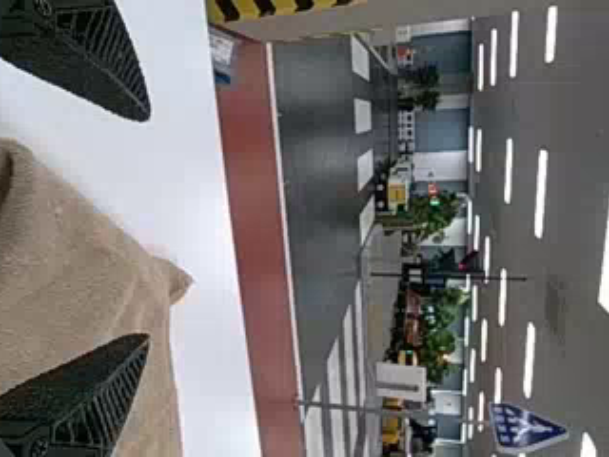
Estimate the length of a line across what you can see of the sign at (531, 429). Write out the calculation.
True span ~ 49.7 cm
Edge pixels: (491, 429), (566, 429)
Span in the image = 566 - 491 = 75 px
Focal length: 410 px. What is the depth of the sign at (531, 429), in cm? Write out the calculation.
Depth = focal length * true span / span in the image = 410 * 49.7 / 75 = 271.7 cm
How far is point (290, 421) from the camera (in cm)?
339.6
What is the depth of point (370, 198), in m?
7.99
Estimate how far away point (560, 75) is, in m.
5.09
